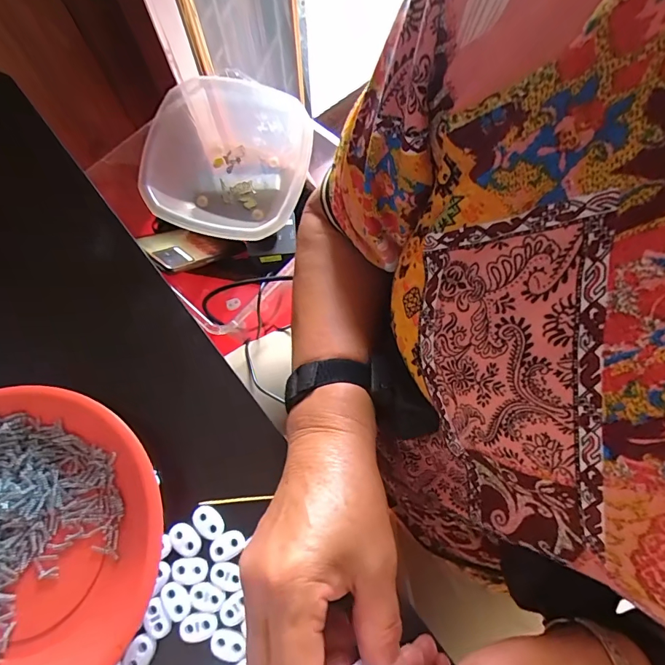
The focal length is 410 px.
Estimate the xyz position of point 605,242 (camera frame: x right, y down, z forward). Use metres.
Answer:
(0.104, -0.034, 0.160)

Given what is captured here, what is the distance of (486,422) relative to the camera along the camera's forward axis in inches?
8.17

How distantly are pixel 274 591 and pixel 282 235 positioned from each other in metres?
0.502

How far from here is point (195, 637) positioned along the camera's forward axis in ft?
0.807

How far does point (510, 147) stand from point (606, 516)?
0.541ft

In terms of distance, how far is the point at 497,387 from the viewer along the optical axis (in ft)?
0.646

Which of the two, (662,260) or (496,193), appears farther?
(496,193)

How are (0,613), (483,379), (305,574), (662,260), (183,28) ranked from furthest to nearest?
(183,28), (0,613), (483,379), (305,574), (662,260)

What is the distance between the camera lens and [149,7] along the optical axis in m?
0.493

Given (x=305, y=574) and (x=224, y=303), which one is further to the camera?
(x=224, y=303)

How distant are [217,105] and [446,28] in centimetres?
48.8

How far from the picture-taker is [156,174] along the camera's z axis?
572 millimetres

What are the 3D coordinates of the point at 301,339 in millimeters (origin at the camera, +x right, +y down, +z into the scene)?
(-22, 5, 292)

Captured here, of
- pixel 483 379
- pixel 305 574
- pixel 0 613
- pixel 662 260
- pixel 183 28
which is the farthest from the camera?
pixel 183 28

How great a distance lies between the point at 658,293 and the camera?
0.153m

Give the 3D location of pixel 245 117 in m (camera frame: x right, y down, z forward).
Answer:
(-0.124, -0.305, 0.594)

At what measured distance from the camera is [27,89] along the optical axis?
0.541 meters

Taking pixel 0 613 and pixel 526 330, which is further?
pixel 0 613

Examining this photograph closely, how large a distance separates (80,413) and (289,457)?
5.78 inches

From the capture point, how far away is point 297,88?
1.097m

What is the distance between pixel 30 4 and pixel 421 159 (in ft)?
1.722

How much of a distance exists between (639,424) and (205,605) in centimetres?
25.7

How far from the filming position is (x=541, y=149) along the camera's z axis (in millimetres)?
170
